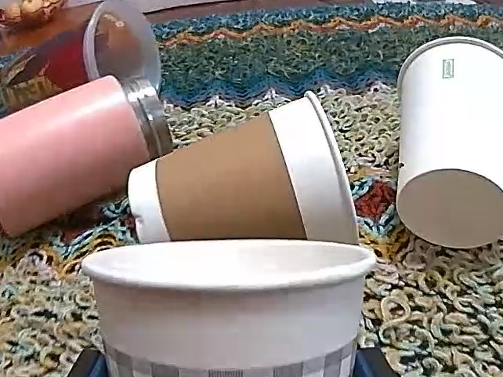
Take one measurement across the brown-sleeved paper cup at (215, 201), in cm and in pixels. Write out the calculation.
Physical size ≈ 8.0 cm
Edges: (136, 223), (342, 166)
Size in pixels = √((342 − 136)² + (223 − 166)²) = 214 px
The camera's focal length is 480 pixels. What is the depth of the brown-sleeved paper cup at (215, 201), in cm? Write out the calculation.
Depth = focal length × physical size ÷ size in pixels = 480 × 8.0 ÷ 214 = 17.9 cm
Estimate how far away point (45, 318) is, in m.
0.212
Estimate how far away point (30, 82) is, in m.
0.326
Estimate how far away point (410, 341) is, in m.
0.176
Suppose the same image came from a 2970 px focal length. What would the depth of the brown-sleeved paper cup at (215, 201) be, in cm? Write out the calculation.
Depth = focal length × physical size ÷ size in pixels = 2970 × 8.0 ÷ 214 = 111.0 cm
